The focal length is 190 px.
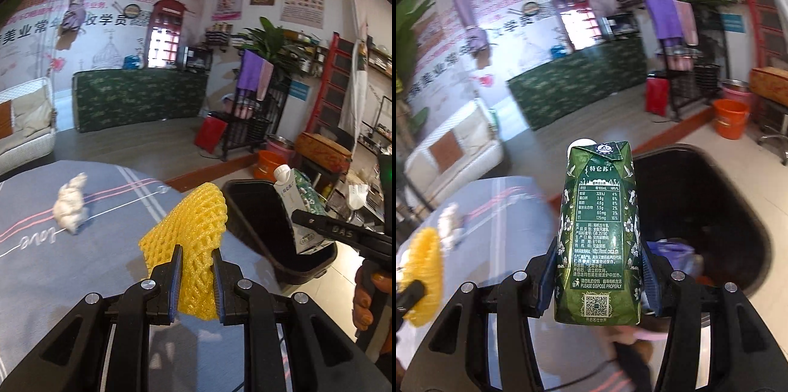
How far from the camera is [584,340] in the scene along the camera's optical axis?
0.130 metres

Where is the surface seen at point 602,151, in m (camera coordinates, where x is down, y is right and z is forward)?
(-0.029, 0.007, 0.120)

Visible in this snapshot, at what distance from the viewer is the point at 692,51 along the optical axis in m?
0.977

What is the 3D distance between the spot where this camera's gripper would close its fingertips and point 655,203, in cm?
32.5

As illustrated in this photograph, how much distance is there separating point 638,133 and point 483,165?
121.6 centimetres

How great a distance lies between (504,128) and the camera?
2.328 m

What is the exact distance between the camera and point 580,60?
1.851m

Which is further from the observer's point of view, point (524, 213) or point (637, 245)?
point (524, 213)

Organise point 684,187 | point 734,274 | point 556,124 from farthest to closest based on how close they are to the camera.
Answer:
point 556,124 > point 684,187 > point 734,274

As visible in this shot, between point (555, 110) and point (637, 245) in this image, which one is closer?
point (637, 245)

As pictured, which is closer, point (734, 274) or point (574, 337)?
point (574, 337)

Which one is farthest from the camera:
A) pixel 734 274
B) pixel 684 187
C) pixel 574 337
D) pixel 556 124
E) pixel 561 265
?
pixel 556 124

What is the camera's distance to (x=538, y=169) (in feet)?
4.674

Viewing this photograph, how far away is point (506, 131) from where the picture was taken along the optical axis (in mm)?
2346

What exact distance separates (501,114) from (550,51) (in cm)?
112.5

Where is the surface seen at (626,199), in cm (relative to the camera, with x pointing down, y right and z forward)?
(0.2, 1.9, 10.3)

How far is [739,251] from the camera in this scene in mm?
218

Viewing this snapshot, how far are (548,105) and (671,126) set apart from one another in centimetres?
148.8

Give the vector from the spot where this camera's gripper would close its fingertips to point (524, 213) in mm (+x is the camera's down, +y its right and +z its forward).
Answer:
(-10, -112, 142)

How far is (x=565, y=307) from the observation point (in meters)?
0.082

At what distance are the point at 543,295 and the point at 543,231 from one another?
0.566 ft

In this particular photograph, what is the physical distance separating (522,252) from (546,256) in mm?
139

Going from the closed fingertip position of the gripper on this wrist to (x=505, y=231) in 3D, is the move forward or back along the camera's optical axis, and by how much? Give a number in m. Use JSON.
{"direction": "forward", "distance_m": 0.128}

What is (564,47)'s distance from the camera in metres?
1.918

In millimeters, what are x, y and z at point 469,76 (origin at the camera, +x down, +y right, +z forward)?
(-1569, -1651, 1679)

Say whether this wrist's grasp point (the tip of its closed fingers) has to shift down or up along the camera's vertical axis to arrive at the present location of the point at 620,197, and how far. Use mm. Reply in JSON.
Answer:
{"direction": "up", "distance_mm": 36}

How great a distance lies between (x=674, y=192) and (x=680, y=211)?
0.065 meters
